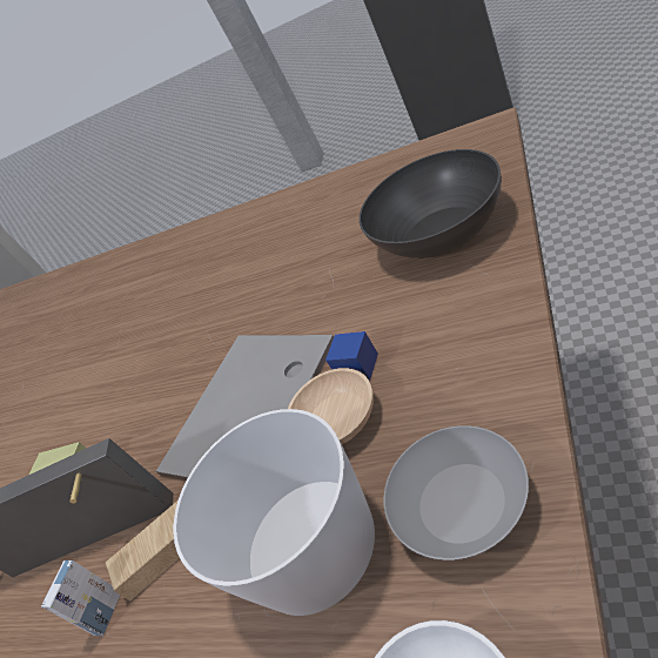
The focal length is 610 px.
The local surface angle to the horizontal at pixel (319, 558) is 82 deg.
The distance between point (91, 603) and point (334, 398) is 29cm.
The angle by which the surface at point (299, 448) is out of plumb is 9 deg.
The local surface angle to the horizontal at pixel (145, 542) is 0 deg.
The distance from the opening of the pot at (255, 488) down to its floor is 9cm.
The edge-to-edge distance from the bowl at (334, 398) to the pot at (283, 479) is 2cm.
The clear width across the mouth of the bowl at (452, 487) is 11cm.
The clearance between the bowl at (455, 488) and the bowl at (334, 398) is 6cm.
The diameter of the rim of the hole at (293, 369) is 2cm.
